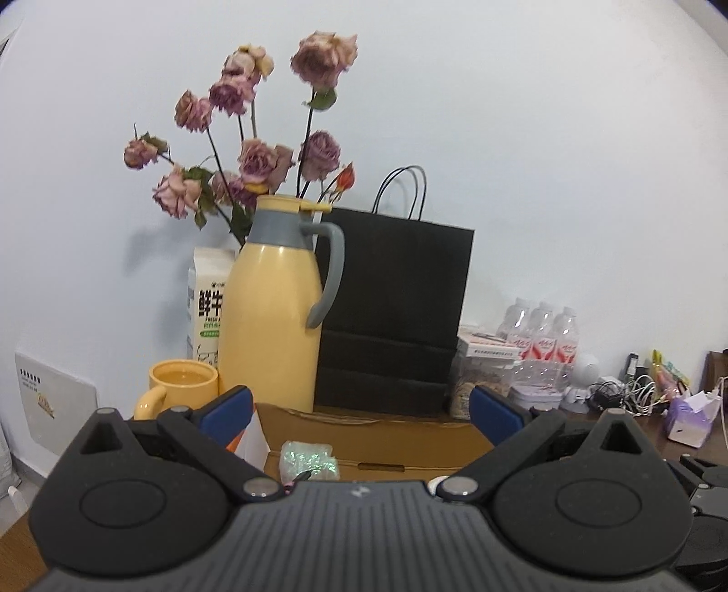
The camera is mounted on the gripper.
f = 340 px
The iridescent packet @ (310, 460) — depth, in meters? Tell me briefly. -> Seen from the camera, the iridescent packet @ (310, 460) lies at a depth of 0.305 m.
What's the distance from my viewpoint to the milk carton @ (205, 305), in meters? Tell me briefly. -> The milk carton @ (205, 305) sits 0.471 m from the camera.
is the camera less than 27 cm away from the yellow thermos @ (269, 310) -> Nope.
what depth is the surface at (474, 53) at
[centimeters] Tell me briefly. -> The surface at (474, 53) appears at a camera distance of 58.4 cm.
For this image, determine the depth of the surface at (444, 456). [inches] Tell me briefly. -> Looking through the camera, the surface at (444, 456) is about 15.6 in away.
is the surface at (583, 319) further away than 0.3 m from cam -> Yep.
